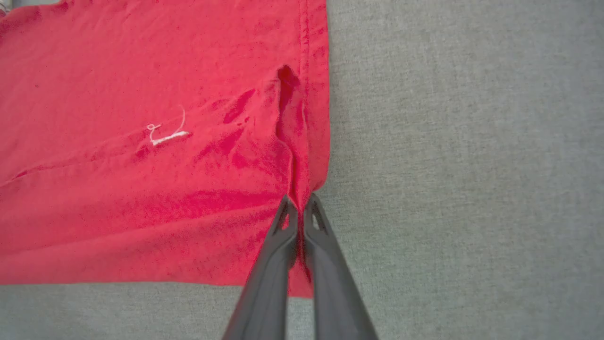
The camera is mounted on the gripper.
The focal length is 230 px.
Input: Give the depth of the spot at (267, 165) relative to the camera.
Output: 0.131 metres
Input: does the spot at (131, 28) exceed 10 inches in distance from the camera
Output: No
